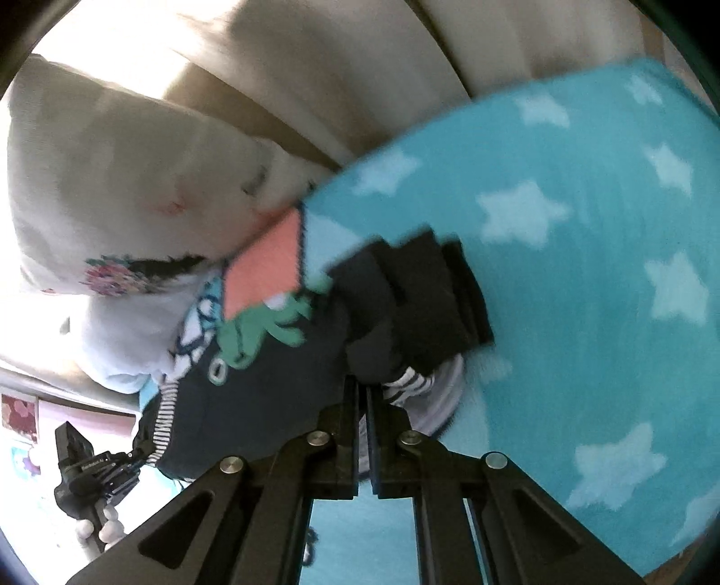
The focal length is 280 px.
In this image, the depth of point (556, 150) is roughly 127 mm.
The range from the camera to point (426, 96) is 194 mm.
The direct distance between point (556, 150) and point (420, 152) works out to 106 mm.
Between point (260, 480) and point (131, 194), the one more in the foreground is point (260, 480).
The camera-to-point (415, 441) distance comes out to 73 mm.
